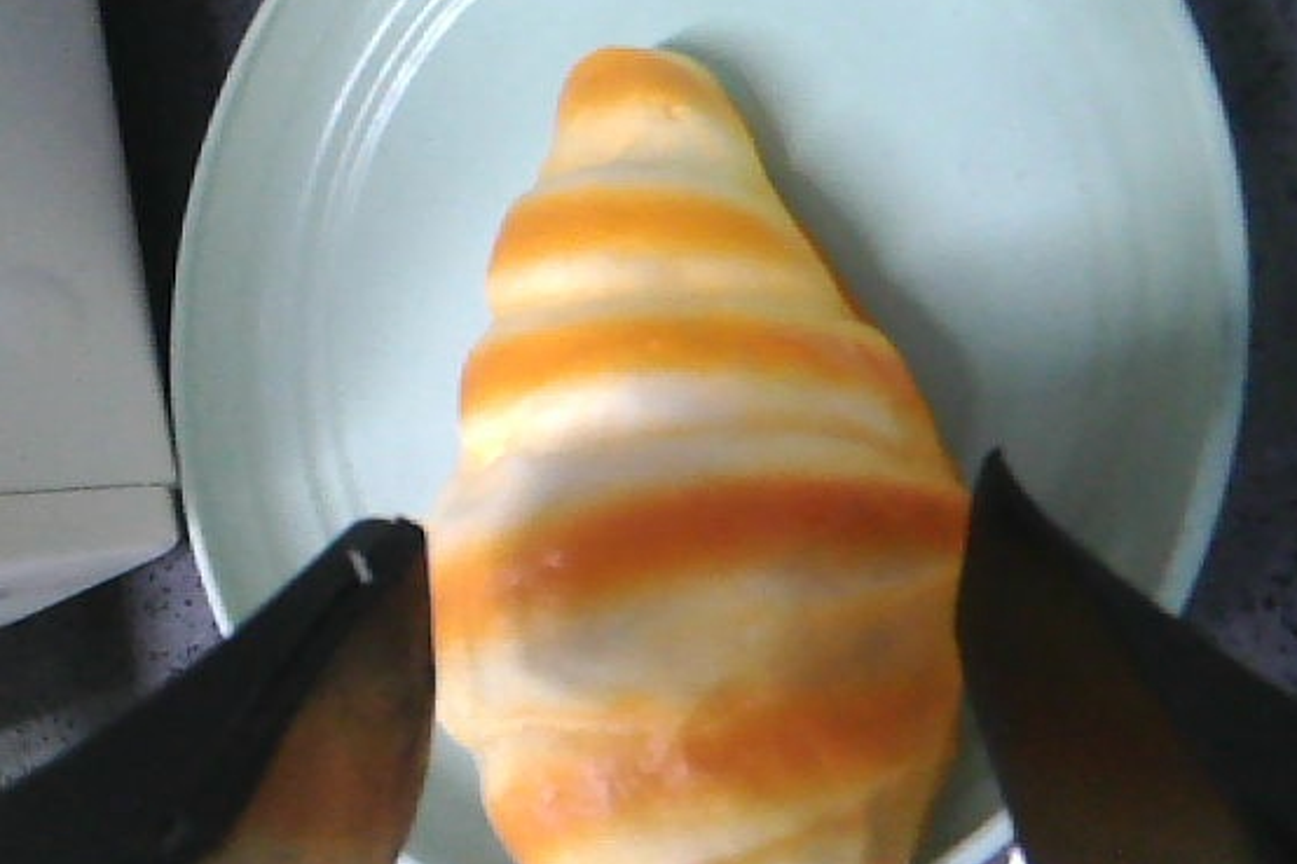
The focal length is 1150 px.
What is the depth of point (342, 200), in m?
0.24
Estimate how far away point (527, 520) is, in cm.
13.9
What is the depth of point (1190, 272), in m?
0.14
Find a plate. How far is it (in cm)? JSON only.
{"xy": [944, 24], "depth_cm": 17.9}
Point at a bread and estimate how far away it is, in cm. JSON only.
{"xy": [701, 523], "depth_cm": 13.1}
